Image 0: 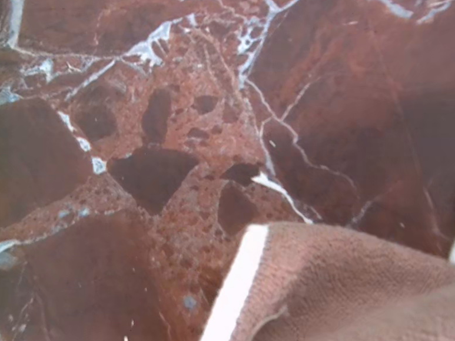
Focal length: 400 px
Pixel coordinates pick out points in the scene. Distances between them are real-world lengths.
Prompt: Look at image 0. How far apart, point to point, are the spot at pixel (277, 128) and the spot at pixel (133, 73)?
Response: Around 5.8cm.

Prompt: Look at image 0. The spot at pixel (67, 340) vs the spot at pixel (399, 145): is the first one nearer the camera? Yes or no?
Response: Yes.

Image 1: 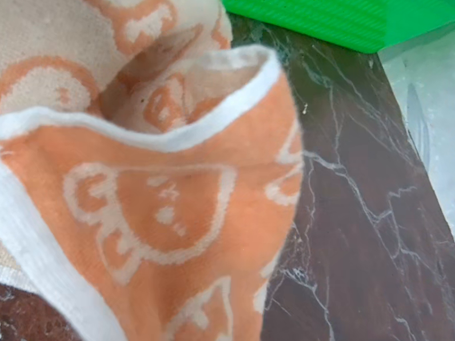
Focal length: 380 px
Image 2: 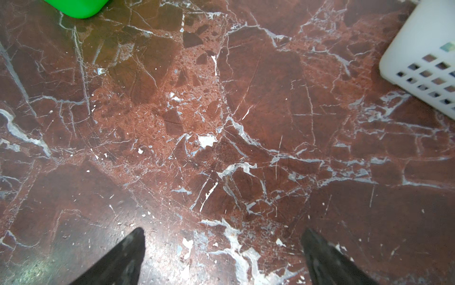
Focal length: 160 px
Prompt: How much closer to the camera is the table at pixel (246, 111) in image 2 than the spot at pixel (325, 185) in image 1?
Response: 13.4cm.

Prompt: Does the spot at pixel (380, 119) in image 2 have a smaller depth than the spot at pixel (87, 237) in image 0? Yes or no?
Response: No.

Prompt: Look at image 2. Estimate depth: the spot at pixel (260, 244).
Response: Around 15.4cm.

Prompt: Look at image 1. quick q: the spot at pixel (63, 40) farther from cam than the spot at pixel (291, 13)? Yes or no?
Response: No.

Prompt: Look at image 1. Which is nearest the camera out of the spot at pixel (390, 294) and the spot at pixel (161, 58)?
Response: The spot at pixel (161, 58).

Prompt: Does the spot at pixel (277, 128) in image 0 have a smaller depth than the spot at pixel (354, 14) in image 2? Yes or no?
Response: Yes.

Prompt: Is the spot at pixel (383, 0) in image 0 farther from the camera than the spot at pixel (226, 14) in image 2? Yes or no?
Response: No.

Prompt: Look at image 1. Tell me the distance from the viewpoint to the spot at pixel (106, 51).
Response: Around 13.2cm.

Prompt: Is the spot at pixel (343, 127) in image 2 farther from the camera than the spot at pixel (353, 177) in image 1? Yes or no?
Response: No.

